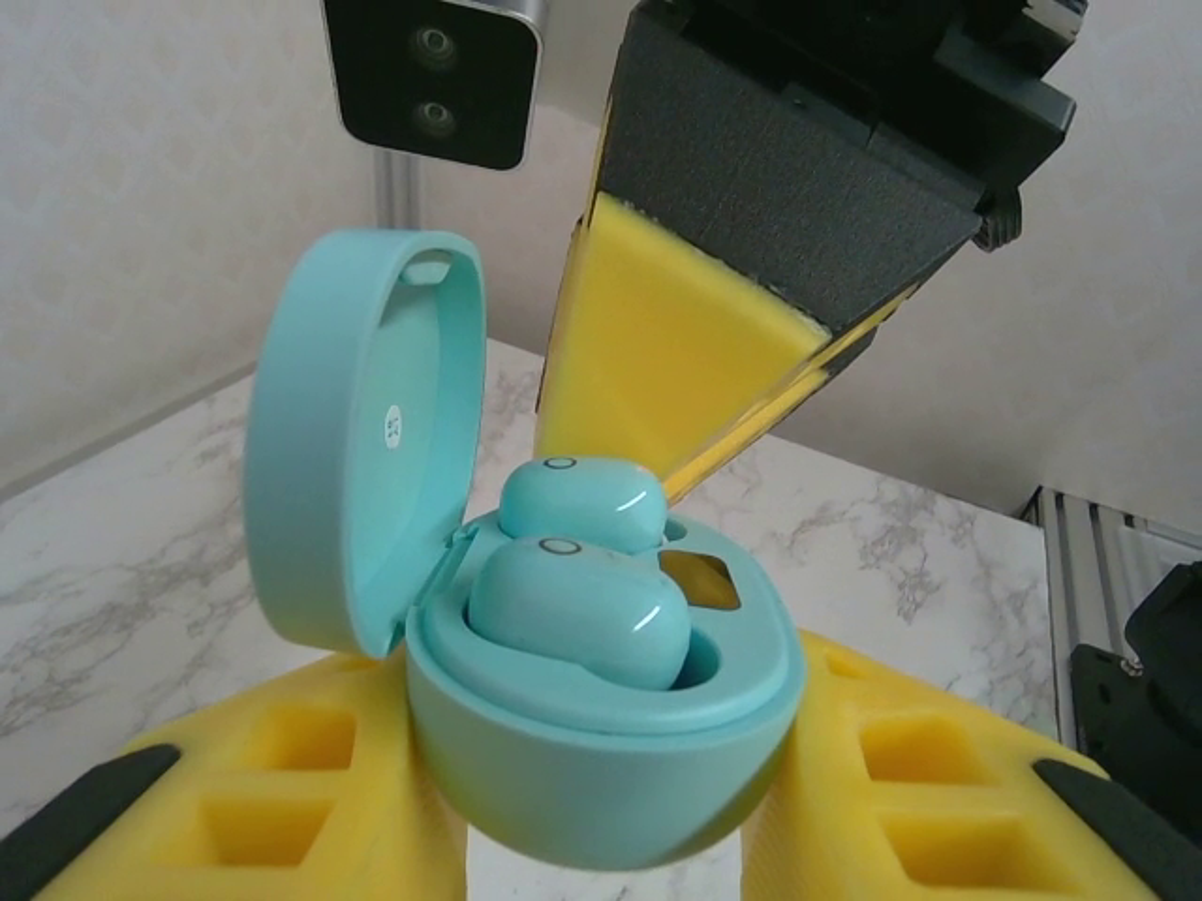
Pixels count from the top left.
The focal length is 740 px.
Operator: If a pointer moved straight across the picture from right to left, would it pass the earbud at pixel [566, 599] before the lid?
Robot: yes
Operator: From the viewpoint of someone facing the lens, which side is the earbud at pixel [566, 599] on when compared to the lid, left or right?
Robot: left
